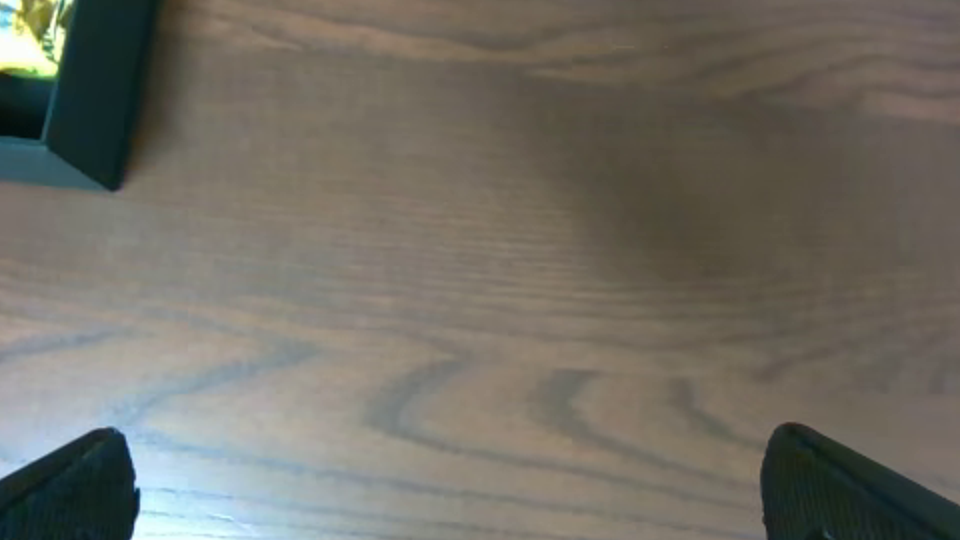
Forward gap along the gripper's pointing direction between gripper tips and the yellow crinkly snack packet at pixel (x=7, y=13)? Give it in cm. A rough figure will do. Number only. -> 29
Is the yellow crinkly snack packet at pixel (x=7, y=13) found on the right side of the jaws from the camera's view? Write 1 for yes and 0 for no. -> 0
